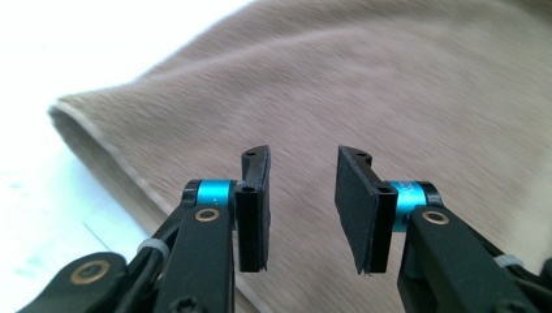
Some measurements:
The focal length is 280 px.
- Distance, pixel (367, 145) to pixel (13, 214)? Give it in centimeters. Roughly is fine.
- roughly 21 centimeters
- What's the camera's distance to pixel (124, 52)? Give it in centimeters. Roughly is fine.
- roughly 24 centimeters
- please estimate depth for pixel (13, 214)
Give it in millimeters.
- roughly 158 millimeters
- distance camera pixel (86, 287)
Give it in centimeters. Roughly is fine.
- roughly 5 centimeters
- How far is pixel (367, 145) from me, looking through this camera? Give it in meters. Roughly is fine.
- roughly 0.18 meters
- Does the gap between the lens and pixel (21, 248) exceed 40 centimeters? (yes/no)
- no
